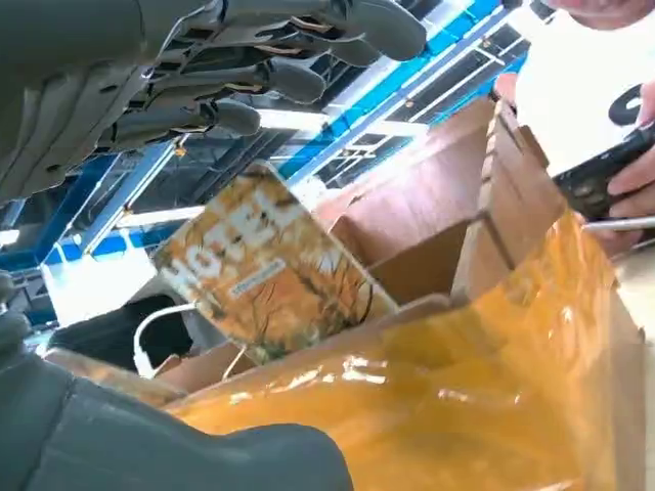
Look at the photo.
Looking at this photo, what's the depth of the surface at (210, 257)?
109 mm.

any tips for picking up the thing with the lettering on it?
grip it gently by its edges, and mind the white cable nearby

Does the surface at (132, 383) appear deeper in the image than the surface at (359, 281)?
Yes.

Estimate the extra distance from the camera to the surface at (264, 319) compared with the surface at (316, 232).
21 mm.

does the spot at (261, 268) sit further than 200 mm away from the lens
No.

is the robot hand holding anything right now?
it doesn't look like it's gripping anything, its fingers are just spread near the cardboard box.

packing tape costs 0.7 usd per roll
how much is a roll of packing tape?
0.7 usd

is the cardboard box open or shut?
it's open

